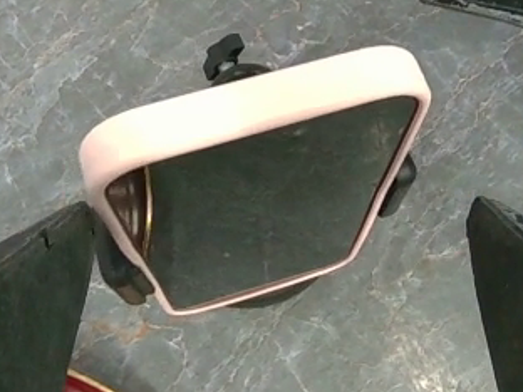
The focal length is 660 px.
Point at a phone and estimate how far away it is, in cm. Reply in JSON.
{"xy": [255, 175], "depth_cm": 14.7}
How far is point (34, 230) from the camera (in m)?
0.127
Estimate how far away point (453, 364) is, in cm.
35.5
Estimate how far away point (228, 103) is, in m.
0.128
